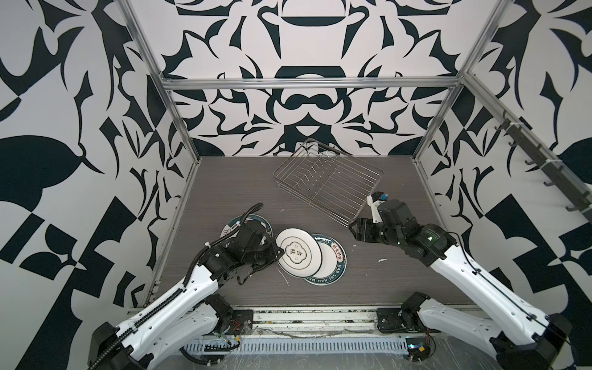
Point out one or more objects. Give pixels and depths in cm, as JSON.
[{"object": "wire dish rack", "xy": [338, 184], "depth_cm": 109.6}, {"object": "aluminium base rail", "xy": [283, 323], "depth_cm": 76.6}]
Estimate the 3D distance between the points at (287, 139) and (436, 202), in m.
0.78
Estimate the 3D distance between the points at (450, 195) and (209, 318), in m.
1.04
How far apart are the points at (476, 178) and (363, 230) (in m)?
0.55
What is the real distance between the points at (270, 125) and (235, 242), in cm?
68.0
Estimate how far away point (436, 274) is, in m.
0.50
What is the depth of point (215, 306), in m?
0.65
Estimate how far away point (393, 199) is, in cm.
58.1
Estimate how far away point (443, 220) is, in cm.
105.4
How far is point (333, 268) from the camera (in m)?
0.83
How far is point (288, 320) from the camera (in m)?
0.77
